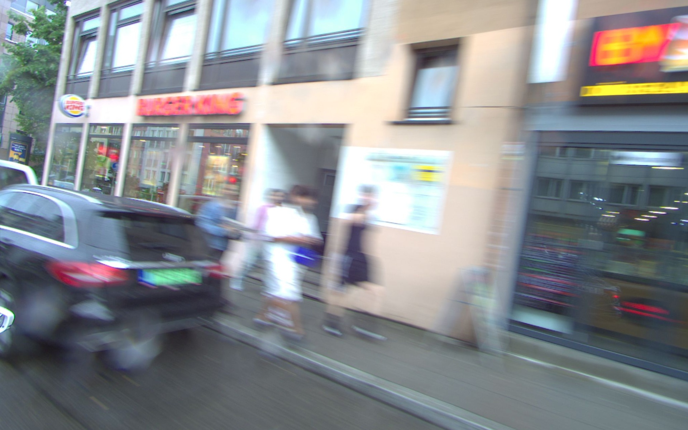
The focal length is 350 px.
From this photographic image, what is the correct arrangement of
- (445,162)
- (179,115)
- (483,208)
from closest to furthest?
1. (483,208)
2. (445,162)
3. (179,115)

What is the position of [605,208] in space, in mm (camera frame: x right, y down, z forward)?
(2944, -181, 4011)

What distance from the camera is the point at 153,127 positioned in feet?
29.7

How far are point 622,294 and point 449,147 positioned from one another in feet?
10.4

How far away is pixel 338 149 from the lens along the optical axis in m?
8.44

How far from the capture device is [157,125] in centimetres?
882

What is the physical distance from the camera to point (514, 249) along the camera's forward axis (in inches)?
177

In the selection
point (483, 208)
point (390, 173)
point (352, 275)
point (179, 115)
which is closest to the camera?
point (352, 275)

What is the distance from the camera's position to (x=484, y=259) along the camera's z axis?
4674 millimetres

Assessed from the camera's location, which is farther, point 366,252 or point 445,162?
point 445,162

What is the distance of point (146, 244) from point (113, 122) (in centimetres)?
893

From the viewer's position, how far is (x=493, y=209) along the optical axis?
4.67 metres

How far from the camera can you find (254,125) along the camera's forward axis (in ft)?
23.2

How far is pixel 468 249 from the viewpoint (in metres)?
4.80

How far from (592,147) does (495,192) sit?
1156 millimetres

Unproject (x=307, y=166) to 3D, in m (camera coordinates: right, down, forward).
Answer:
(-0.88, -1.30, 8.24)

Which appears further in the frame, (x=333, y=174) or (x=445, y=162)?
(x=333, y=174)

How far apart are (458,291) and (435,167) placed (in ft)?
5.56

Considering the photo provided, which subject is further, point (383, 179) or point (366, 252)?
point (383, 179)

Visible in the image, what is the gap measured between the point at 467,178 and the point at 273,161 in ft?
13.2

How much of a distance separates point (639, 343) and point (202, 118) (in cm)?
877

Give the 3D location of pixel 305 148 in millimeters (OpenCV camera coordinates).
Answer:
(-927, -1666, 8087)

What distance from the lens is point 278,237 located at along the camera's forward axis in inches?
153
